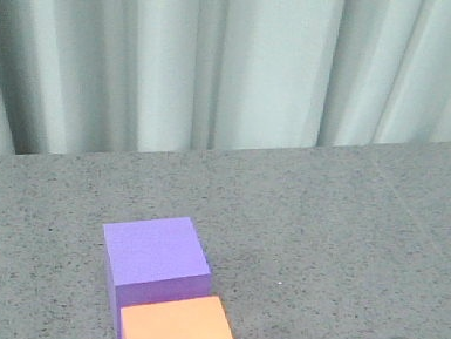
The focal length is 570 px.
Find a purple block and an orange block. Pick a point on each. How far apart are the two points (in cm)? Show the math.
Purple block: pixel (156, 263), depth ≈ 37.2 cm
Orange block: pixel (190, 329), depth ≈ 33.4 cm
Difference in the image plane ≈ 4.7 cm
Depth difference = 37.2 - 33.4 = 3.8 cm
Straight-line distance = √(difference in the image plane² + depth difference²) = √(4.7² + 3.8²) = 6.0 cm
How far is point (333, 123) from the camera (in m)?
0.636
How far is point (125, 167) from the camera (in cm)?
55.0
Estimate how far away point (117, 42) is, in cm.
53.7
